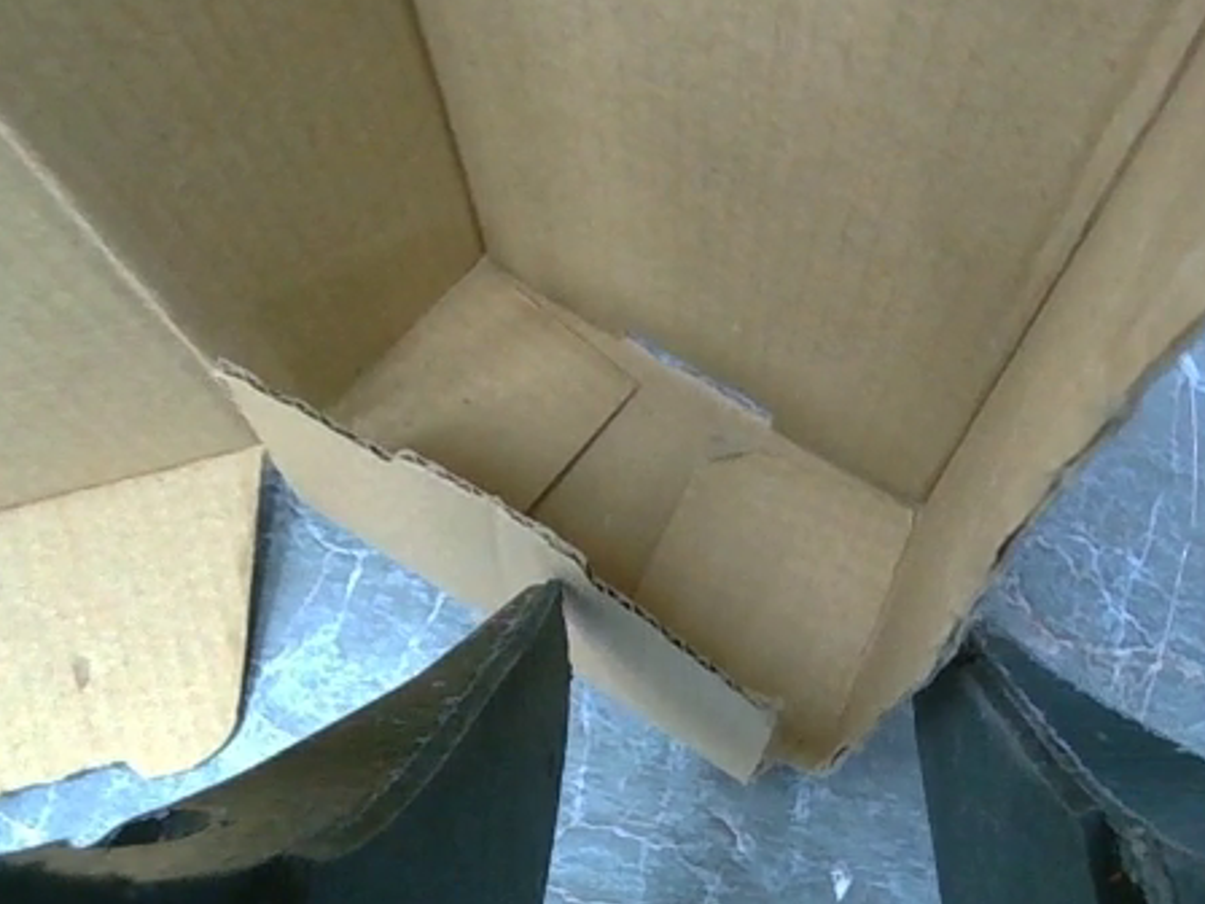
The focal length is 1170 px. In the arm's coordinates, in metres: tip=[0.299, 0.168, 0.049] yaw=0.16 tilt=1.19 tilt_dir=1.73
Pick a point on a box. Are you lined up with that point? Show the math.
Box: pixel (633, 189)
Where the gripper would land if lowered vertically: (735, 654)
Gap right in the image ≈ -0.014 m
Gap up in the image ≈ 0.055 m
Image right, in the arm's axes = (cos(yaw), sin(yaw)) = (cos(0.16), sin(0.16)) = (0.987, 0.159)
Image up, in the arm's axes = (-sin(yaw), cos(yaw)) = (-0.159, 0.987)
Move = gap right * image right + gap up * image up = -0.014 * (0.987, 0.159) + 0.055 * (-0.159, 0.987) = (-0.023, 0.052) m
Goal = tip + move = (0.299, 0.168) + (-0.023, 0.052) = (0.276, 0.220) m
Length of the move = sqrt((-0.023)^2 + 0.052^2) = 0.057 m
Lined up (within 0.02 m)? 0.057 >= 0.02, so no
